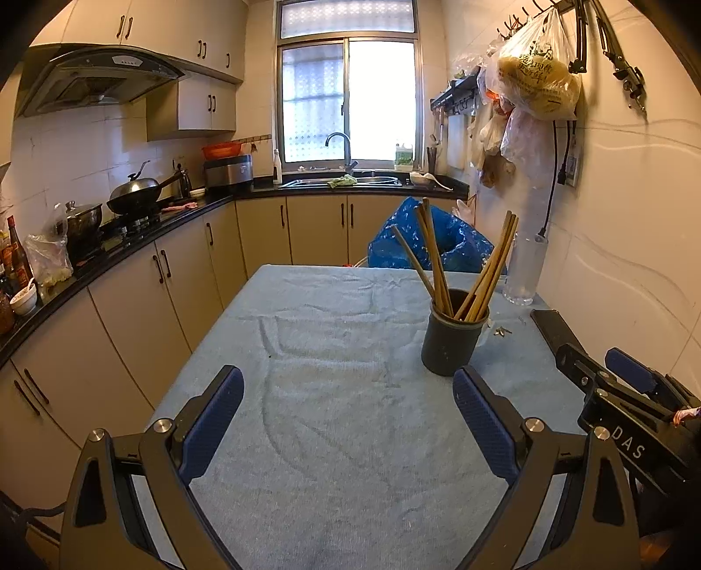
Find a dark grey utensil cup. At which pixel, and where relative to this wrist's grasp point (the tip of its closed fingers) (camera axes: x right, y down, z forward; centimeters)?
(451, 340), offset (13.2, 2.7, 19.5)

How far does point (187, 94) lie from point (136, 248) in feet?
3.60

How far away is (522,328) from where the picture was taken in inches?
17.41

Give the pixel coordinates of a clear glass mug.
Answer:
(526, 272)

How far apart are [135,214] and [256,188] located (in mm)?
877

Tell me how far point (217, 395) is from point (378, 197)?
59.44 inches

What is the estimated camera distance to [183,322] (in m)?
1.13

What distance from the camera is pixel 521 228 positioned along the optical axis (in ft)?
2.70

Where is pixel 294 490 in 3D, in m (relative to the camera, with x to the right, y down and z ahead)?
(-0.055, 0.200, 0.214)

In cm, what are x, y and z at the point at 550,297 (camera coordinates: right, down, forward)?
(60.0, 1.6, 64.3)

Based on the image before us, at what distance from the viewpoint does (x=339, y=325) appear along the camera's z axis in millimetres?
464

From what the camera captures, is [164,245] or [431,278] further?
[164,245]

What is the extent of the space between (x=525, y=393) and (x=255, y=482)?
37.2cm

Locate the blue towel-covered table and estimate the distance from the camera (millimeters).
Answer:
(333, 351), 405 millimeters

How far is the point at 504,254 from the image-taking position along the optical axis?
0.31 meters

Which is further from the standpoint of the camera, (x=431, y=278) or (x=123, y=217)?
(x=123, y=217)

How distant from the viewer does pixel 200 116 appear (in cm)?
129.2

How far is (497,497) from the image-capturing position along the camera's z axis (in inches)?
7.44

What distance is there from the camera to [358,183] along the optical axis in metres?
1.53

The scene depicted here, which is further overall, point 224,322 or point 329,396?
point 224,322
